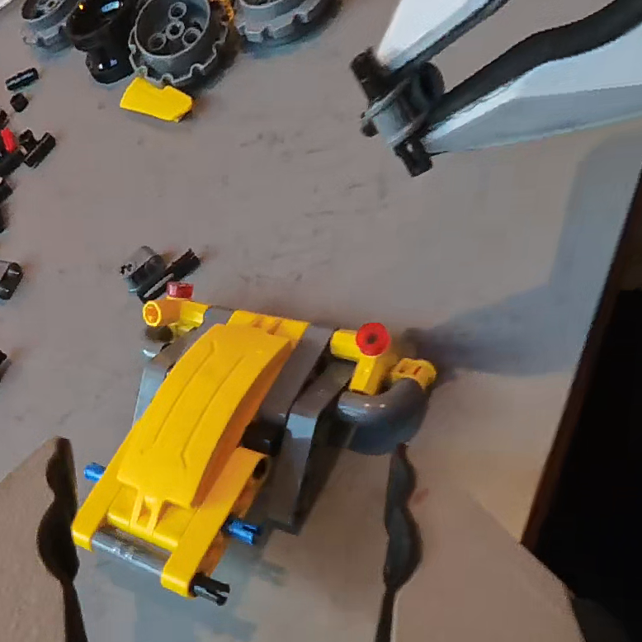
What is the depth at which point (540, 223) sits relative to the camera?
0.200 metres

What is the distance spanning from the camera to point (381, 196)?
22.5cm

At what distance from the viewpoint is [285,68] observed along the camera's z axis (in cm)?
27.7

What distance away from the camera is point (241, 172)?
252 mm

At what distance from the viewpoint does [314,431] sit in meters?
0.161

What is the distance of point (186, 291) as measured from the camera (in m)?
0.217

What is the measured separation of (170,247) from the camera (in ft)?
0.795

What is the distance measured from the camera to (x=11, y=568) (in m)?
0.083
